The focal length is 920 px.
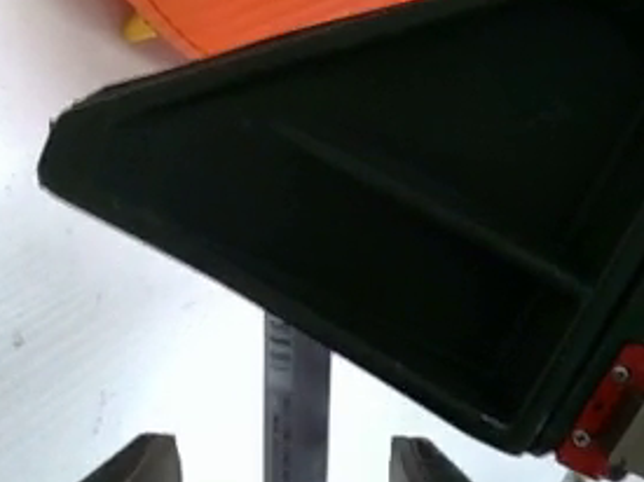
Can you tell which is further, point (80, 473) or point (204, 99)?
point (80, 473)

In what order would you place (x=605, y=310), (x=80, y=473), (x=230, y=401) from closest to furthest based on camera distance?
1. (x=605, y=310)
2. (x=80, y=473)
3. (x=230, y=401)

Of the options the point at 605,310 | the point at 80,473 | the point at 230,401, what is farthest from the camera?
the point at 230,401

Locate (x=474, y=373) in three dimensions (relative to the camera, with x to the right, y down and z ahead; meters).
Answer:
(0.022, 0.019, 0.131)

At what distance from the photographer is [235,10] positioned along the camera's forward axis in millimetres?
271

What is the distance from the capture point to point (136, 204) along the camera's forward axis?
0.133 m

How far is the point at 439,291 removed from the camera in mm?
132

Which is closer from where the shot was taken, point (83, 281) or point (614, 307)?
point (614, 307)

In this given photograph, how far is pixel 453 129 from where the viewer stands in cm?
12.9

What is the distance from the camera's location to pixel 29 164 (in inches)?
10.43

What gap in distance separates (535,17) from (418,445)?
6.2cm

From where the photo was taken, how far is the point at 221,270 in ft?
0.430

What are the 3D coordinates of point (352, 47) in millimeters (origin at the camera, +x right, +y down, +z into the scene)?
(4, -26, 128)

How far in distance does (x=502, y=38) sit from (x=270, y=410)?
67mm

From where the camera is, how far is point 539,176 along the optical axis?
0.423 ft

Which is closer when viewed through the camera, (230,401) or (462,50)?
(462,50)

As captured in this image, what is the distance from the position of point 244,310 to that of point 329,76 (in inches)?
8.31

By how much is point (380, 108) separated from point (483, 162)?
1.6 centimetres

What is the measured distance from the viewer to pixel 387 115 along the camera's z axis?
12.9 cm

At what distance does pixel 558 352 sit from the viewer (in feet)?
0.397

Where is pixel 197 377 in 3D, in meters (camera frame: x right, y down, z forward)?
(-0.042, 0.046, 0.306)

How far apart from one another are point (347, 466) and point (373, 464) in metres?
0.020
